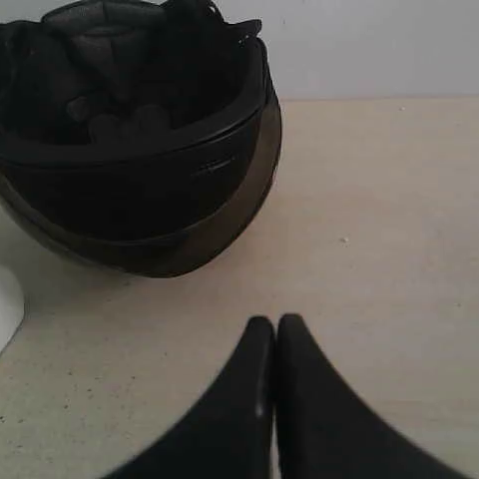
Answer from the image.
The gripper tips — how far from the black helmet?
~41.6 cm
